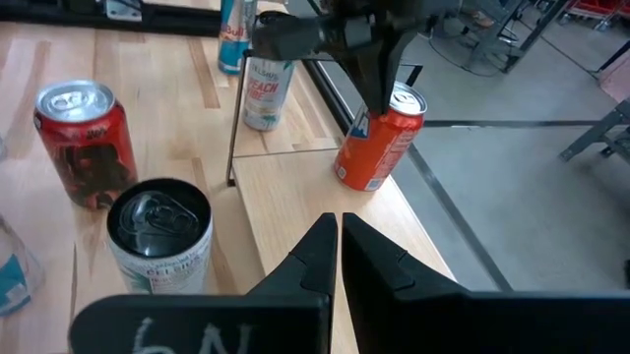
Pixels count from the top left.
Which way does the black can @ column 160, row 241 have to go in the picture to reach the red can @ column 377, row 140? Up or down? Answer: up
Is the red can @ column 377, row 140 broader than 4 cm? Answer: yes
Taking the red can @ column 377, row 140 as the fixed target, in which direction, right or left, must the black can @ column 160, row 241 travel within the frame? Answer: right
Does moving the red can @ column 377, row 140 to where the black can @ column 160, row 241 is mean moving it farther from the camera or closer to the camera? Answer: closer
